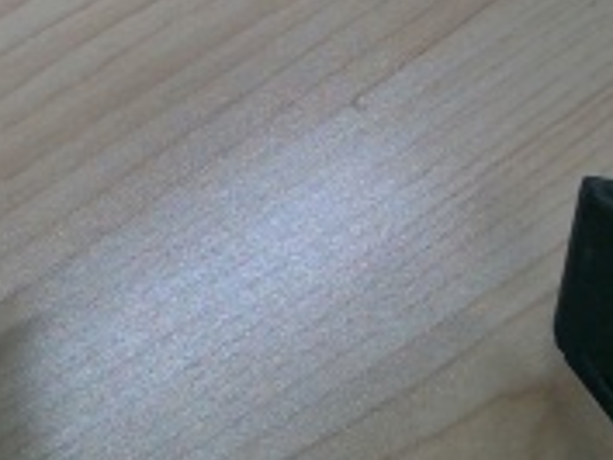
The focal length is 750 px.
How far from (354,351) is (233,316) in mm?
18

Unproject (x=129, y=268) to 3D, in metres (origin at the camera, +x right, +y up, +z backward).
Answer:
(-0.027, -0.006, -0.113)

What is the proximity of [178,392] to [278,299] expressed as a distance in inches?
0.81

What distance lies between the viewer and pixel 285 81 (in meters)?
0.13

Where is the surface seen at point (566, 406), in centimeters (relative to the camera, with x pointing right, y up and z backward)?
(3.7, -2.5, -11.2)

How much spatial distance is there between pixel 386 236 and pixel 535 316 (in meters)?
0.03

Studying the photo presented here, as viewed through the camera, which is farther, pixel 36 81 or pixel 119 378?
pixel 36 81

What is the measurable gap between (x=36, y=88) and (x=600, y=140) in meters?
0.10

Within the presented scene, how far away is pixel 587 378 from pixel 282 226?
0.05 meters

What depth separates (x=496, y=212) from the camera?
0.13 metres

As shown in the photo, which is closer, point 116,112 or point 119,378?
point 119,378

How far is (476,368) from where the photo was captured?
0.11 m

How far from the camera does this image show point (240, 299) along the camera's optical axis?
11.3 cm

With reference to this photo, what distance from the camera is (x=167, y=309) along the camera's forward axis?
111mm

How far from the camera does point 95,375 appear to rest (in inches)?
4.12

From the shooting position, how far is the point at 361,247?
120 millimetres

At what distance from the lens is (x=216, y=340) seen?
0.11 meters

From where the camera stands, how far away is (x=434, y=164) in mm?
128

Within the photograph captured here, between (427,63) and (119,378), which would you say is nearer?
(119,378)

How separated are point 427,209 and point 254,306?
0.108ft

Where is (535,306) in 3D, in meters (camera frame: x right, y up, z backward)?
(0.034, -0.012, -0.119)
